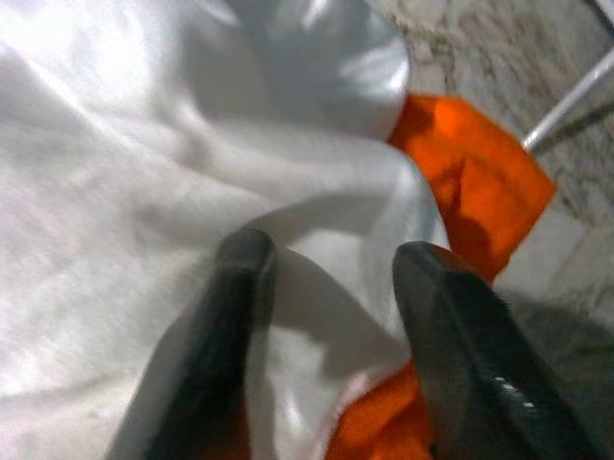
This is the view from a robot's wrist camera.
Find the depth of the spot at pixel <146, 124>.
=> Depth: 8.8 centimetres.
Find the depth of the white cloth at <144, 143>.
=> Depth: 8.9 centimetres.
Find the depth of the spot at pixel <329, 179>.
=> Depth: 11.1 centimetres.
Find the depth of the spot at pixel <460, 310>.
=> Depth: 6.6 centimetres.
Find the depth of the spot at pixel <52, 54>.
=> Depth: 9.0 centimetres.
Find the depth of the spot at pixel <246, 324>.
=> Depth: 6.4 centimetres.
